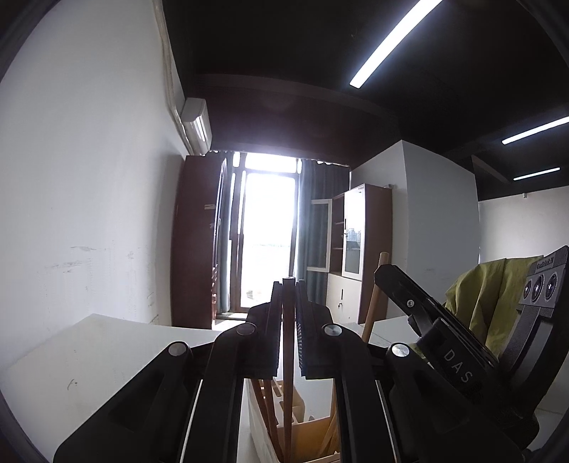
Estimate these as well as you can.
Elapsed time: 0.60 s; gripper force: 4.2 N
Question: What distance separates pixel (122, 261) from the camera? Round it.
Answer: 3 feet

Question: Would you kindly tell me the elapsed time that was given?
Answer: The elapsed time given is 0.60 s.

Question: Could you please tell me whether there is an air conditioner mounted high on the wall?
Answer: Yes, on the left wall.

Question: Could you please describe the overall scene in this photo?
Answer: A black gripper reaches over a pale surface towards a light-coloured container holding several wooden sticks. Behind it is a room with white walls, a dark ceiling, a tall bright window with curtains, and a brown and white cabinet. An olive-green cloth item is visible at the right.

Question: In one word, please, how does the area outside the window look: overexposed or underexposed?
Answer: Overexposed

